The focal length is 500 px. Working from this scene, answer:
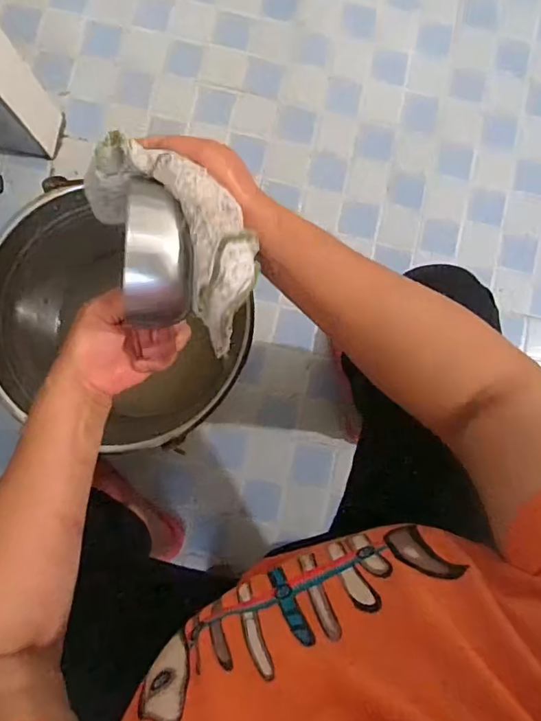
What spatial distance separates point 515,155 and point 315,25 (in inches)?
17.28

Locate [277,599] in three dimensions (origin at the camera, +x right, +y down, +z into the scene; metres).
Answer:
(0.004, 0.162, 0.341)

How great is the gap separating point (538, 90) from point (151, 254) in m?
0.97

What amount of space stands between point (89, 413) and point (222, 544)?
0.51m

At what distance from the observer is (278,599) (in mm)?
341

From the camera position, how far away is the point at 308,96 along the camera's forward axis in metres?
0.92

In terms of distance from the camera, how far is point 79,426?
0.40 metres

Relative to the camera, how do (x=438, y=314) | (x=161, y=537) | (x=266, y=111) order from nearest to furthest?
(x=438, y=314) → (x=161, y=537) → (x=266, y=111)

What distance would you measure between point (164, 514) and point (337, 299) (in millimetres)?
578

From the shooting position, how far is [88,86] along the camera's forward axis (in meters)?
0.91

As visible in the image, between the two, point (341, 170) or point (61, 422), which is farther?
point (341, 170)

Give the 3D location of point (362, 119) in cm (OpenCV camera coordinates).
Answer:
(16.8, -44.1, 92.3)

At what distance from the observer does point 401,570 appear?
1.009ft

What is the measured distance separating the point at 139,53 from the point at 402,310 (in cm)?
84.3

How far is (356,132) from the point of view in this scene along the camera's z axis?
0.92m

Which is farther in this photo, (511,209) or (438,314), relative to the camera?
(511,209)

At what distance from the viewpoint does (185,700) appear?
0.29 metres

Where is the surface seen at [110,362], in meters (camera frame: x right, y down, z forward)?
(-0.133, 0.001, 0.419)

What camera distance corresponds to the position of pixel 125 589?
710 millimetres

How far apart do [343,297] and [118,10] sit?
0.89m

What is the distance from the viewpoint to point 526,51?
921 millimetres

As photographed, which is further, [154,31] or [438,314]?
[154,31]

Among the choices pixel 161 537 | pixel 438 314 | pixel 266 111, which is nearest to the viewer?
pixel 438 314
